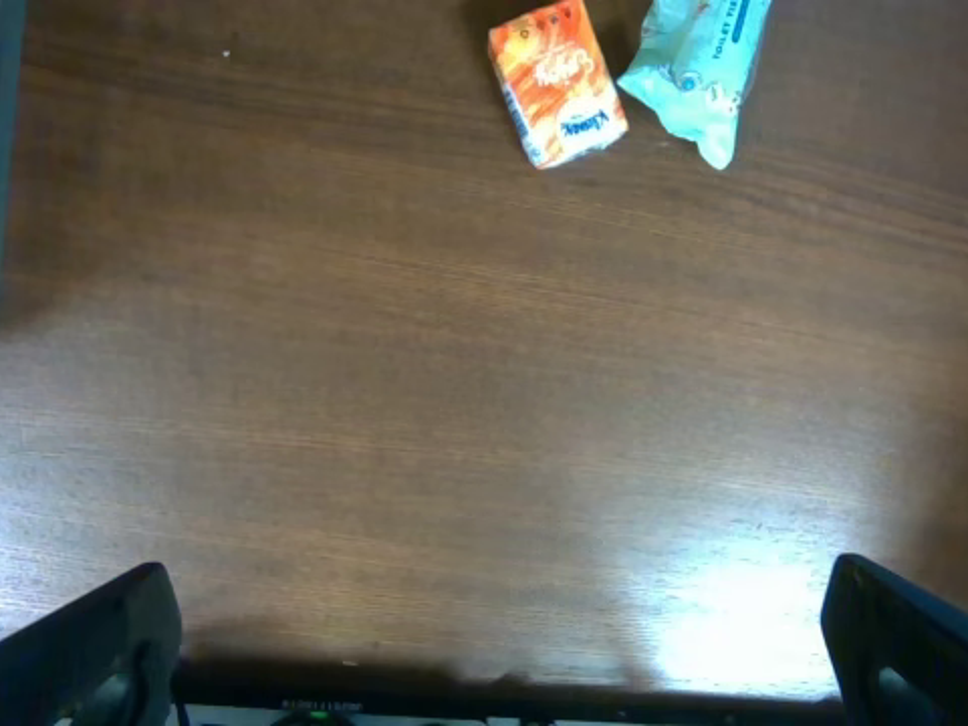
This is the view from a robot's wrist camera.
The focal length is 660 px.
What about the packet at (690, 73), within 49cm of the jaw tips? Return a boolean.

true

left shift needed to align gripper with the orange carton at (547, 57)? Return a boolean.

false

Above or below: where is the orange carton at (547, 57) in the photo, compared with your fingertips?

Above.

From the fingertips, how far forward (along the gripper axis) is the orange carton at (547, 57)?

About 30.6cm.

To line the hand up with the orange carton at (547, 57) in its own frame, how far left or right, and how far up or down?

2.2cm to the right, then 6.6cm up.

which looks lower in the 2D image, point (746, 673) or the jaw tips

Point (746, 673).

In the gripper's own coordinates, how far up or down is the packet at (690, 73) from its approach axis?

5.9cm up.

